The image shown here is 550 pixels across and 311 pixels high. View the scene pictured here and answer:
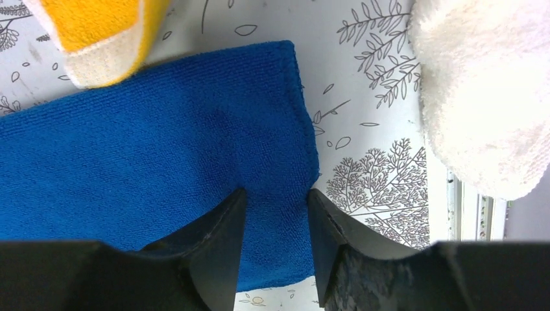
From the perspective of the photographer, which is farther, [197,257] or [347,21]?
[347,21]

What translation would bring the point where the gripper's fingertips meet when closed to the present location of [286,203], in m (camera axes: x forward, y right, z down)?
(0.000, 0.006, 0.007)

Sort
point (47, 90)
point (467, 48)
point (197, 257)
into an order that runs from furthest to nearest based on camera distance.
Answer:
point (47, 90) > point (467, 48) > point (197, 257)

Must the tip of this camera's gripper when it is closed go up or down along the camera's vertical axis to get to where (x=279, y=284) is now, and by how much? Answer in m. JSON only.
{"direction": "down", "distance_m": 0.066}

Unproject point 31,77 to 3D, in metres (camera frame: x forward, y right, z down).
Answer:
(0.125, -0.110, -0.037)

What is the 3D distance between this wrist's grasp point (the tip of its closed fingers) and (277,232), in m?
0.03

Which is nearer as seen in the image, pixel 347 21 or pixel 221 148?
pixel 347 21

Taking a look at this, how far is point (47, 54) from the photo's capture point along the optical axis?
0.12 m

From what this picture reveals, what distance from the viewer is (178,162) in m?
0.14

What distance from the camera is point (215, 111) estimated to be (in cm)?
12.7

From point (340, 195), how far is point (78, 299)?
13.4 centimetres

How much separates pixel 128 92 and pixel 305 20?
81mm

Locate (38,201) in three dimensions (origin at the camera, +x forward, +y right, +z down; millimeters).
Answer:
(153, -131, 24)

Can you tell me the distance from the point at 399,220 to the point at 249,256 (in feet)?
0.29

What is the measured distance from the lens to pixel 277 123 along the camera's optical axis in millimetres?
129

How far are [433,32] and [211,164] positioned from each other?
111 millimetres

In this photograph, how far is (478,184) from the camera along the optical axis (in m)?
0.13

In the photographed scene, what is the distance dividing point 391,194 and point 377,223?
2.1 centimetres

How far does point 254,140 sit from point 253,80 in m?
0.03

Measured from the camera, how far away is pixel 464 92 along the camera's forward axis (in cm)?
10.8

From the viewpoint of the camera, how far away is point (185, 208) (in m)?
0.15

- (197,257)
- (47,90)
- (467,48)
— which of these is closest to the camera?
(197,257)

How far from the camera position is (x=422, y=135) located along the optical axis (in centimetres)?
13.5

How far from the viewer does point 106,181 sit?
14.7 centimetres

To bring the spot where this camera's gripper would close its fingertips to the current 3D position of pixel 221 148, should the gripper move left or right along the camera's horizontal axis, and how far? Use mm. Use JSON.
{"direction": "left", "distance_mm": 27}

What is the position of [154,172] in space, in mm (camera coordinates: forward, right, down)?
(144, -63, 7)
